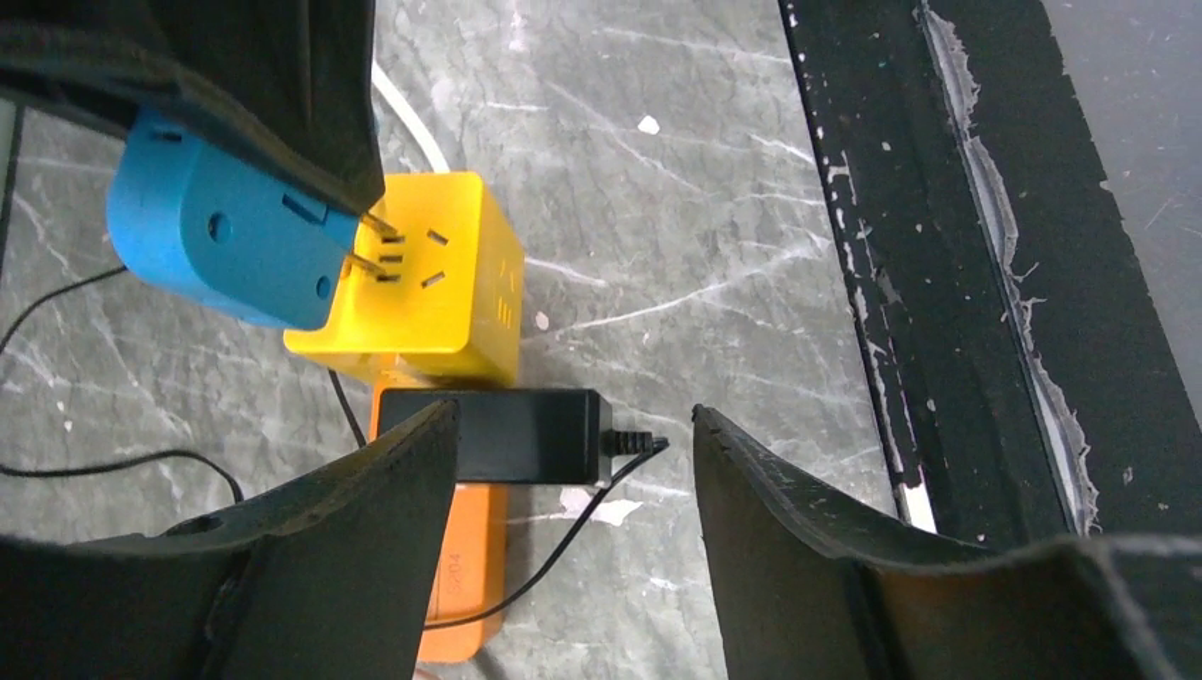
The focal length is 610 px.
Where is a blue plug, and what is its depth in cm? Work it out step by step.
Position in the image: (223, 234)
Edges: (114, 178), (335, 288)
Apparent size = sqrt((335 - 114)^2 + (288 - 178)^2) = 247 px
Physical size: about 5.0 cm
Depth = focal length * physical size / apparent size = 610 * 5.0 / 247 = 12.3 cm
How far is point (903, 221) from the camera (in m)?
0.269
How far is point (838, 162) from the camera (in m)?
0.278
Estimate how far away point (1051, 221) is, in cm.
25.9
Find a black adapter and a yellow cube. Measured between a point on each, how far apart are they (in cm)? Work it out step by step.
Black adapter: at (540, 438), depth: about 18.8 cm
Yellow cube: at (427, 319), depth: about 18.1 cm
Offset in the image plane: about 4.9 cm
Depth offset = 18.8 - 18.1 = 0.7 cm
Total distance = sqrt(offset in the image plane^2 + depth offset^2) = sqrt(4.9^2 + 0.7^2) = 4.9 cm
